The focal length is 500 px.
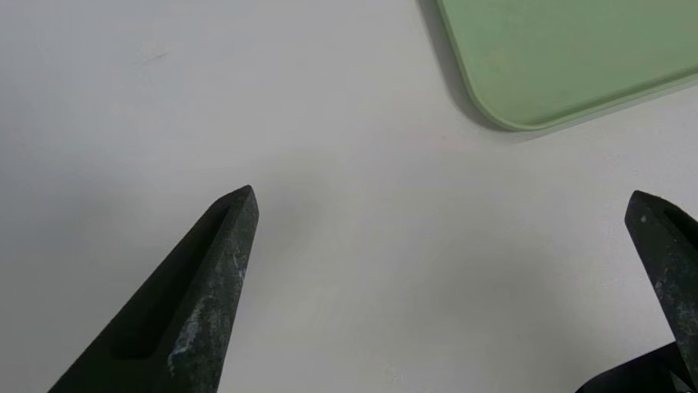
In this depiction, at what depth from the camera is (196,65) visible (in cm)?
26.5

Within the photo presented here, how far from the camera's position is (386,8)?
0.897 ft

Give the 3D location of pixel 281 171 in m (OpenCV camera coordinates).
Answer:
(-0.034, -0.012, 0.262)

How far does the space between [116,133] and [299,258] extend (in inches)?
4.28

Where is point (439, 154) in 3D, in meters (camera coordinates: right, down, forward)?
(0.050, -0.023, 0.267)

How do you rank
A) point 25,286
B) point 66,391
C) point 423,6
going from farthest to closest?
point 423,6 → point 25,286 → point 66,391

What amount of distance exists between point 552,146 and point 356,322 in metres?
0.145

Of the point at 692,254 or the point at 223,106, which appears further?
the point at 223,106

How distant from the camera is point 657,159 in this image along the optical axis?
27.3 cm

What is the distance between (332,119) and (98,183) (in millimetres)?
119

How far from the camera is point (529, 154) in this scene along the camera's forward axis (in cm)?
26.9

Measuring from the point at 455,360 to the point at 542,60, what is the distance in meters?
0.173

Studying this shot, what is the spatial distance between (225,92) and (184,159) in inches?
1.59

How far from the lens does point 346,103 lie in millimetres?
267

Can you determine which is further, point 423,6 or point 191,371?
point 423,6

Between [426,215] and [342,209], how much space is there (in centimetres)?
4.5

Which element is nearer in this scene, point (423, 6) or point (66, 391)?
point (66, 391)

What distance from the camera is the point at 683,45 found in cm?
27.9

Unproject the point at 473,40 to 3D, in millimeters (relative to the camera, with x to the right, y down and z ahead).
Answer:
(69, -86, 272)

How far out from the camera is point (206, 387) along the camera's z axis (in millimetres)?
94

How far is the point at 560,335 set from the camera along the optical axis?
0.260m

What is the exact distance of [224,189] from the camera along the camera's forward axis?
259 millimetres

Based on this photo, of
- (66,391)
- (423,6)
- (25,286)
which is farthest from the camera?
(423,6)
